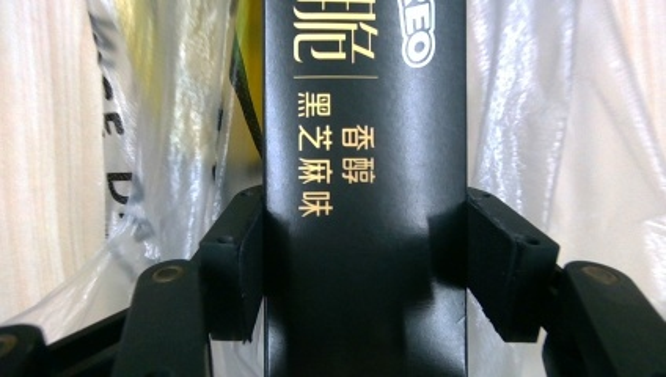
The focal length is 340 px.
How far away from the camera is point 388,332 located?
8.6 cm

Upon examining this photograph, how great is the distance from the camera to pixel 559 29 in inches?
5.84

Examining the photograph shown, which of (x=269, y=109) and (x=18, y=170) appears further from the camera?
(x=18, y=170)

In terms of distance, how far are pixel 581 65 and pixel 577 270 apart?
0.12 m

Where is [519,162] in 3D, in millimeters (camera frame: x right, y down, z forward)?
(82, -11, 150)

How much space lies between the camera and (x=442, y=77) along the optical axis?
8.7 centimetres

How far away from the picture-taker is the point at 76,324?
0.15 metres

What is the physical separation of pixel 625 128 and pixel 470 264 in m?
0.12

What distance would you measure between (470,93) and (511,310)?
3.97 inches

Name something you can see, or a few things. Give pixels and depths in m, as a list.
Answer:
- long black box (365, 157): 0.086 m

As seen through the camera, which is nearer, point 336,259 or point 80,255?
point 336,259

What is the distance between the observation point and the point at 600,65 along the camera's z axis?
0.15 metres

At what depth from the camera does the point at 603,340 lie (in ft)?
0.17

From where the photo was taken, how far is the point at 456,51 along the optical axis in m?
0.09

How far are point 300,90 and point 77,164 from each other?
117mm

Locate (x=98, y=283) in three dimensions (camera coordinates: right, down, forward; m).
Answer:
(-0.101, 0.041, 0.147)

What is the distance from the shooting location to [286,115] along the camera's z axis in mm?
86
